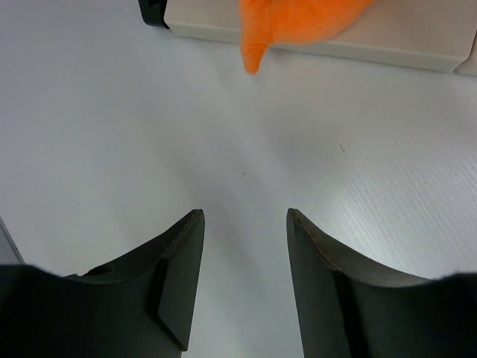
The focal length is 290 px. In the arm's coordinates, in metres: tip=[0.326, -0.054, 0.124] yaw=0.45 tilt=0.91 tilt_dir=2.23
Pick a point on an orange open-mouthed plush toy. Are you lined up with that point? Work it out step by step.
Orange open-mouthed plush toy: pixel (270, 22)
Where the gripper would land if lowered vertically: (277, 202)
Offset right in the image ≈ 0.009 m (measured in the arm's xy plane; from this camera angle, the point appears left of the landing spot)
Offset up in the image ≈ 0.117 m
Image right, in the arm's axes = (cos(yaw), sin(yaw)) = (cos(0.45), sin(0.45)) = (0.900, 0.435)
Image up, in the arm's axes = (-sin(yaw), cos(yaw)) = (-0.435, 0.900)
Move = offset right * image right + offset up * image up = 0.009 * (0.900, 0.435) + 0.117 * (-0.435, 0.900) = (-0.043, 0.109) m
Goal = tip + move = (0.326, -0.054) + (-0.043, 0.109) = (0.283, 0.055) m
Length of the move = sqrt((-0.043)^2 + 0.109^2) = 0.117 m
Lined up (within 0.02 m)? 0.117 >= 0.02, so no
